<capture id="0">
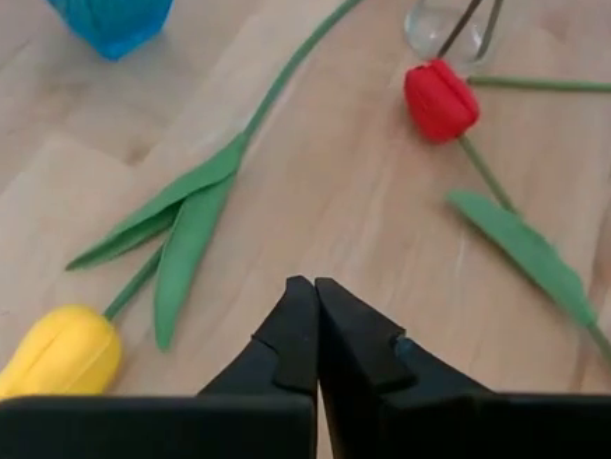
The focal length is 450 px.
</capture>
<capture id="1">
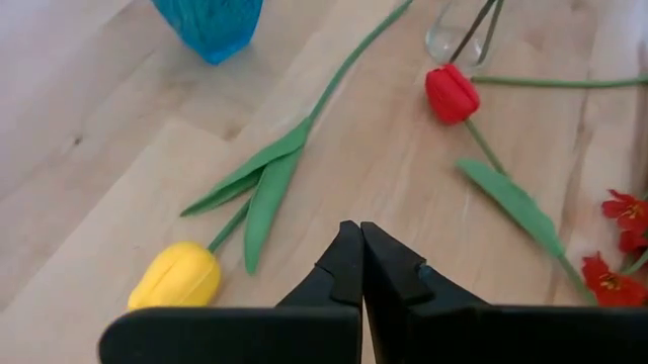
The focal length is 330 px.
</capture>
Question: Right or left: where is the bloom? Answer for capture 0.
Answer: right

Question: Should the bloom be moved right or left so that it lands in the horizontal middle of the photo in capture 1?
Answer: left

